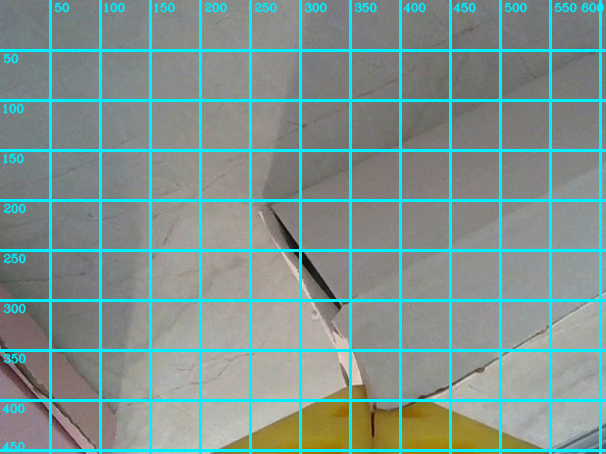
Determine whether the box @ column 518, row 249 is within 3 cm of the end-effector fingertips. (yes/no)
No.

